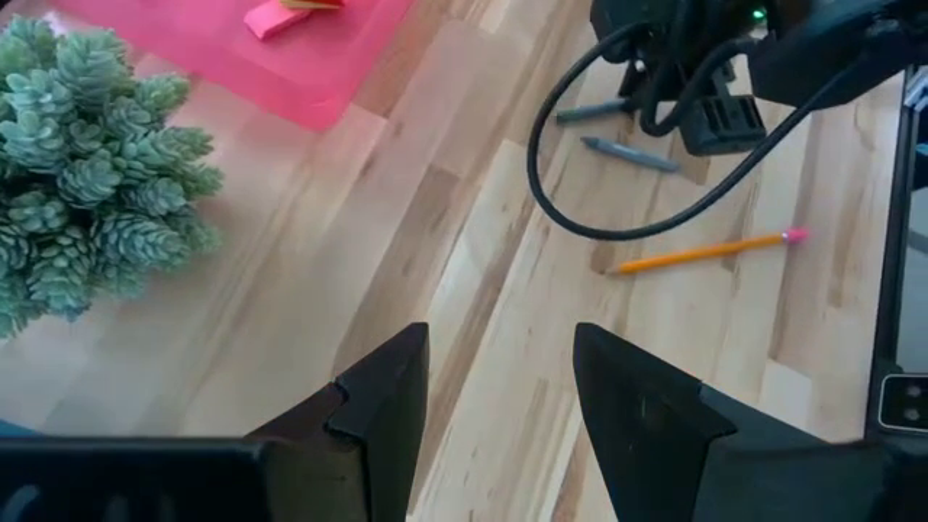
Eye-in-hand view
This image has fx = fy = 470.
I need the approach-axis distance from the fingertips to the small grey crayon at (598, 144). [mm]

Approx. 306mm.

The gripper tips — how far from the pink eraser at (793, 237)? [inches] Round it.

Approx. 16in.

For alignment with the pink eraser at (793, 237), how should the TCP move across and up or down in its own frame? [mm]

Right 270mm, then down 59mm.

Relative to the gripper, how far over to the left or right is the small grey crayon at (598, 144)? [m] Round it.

Right 0.10m.

